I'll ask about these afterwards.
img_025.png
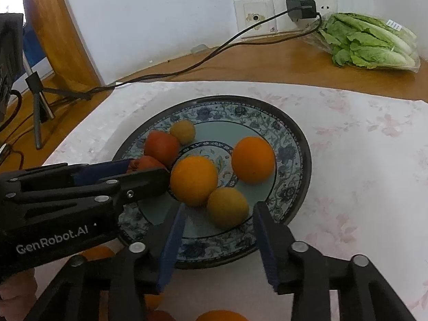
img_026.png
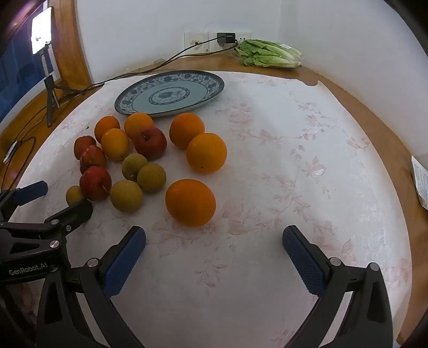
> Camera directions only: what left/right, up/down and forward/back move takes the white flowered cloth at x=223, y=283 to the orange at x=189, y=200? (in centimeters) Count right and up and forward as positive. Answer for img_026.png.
-2.2, +5.6, +0.7
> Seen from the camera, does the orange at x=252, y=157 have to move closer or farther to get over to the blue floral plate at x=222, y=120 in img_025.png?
farther
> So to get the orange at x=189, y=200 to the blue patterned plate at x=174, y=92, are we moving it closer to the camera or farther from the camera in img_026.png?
farther
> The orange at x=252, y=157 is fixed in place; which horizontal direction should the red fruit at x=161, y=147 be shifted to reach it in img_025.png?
right
